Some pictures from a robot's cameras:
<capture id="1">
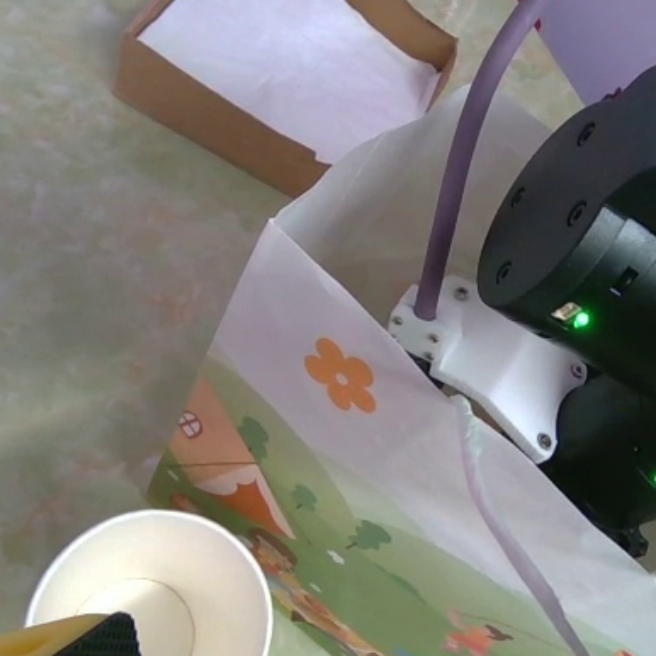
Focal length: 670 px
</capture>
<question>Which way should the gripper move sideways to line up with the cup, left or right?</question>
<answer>left</answer>
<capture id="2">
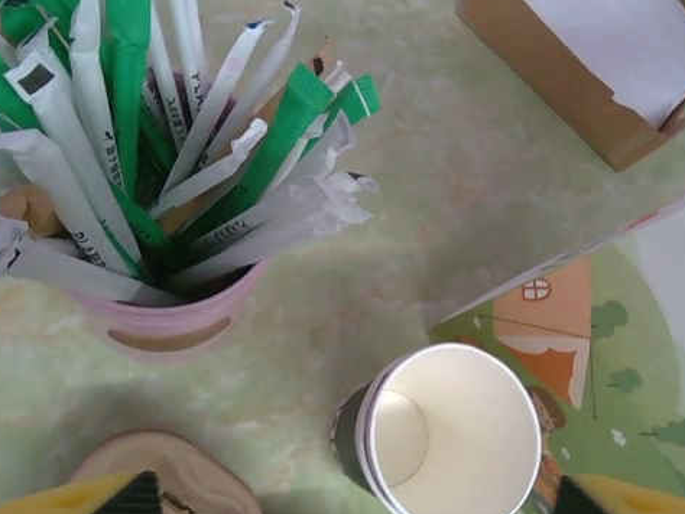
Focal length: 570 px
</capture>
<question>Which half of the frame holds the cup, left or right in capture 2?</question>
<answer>right</answer>
